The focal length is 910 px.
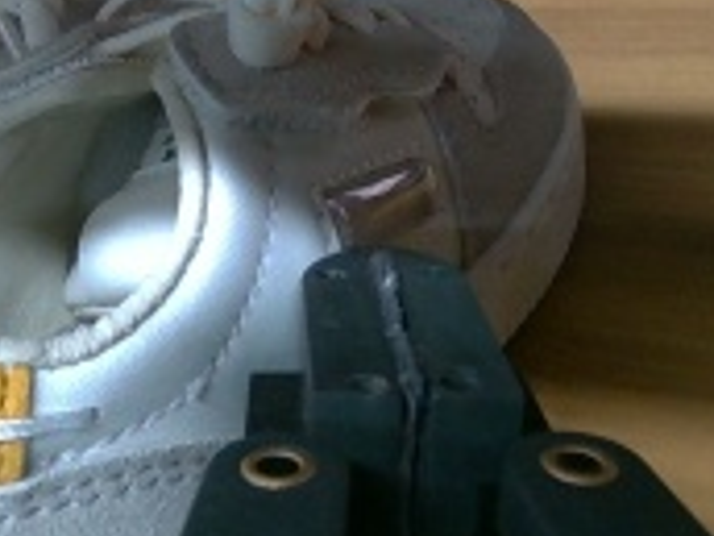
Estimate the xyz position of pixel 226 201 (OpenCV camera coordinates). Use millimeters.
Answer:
(-16, -8, 107)

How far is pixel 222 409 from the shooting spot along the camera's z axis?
0.319 ft

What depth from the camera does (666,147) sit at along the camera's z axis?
0.181 meters

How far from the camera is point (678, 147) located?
0.180m

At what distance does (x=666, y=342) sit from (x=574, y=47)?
89mm

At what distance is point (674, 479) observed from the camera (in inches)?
5.11

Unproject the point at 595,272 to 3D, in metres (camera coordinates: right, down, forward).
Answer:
(0.041, 0.001, 0.161)

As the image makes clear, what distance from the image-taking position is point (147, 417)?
3.77 inches

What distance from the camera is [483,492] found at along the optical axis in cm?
7.5

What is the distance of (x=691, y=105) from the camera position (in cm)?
18.8

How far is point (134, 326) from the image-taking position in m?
0.096

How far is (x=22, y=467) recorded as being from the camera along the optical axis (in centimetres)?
9.3

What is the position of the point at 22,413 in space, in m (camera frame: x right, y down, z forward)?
(-0.035, 0.015, 0.092)
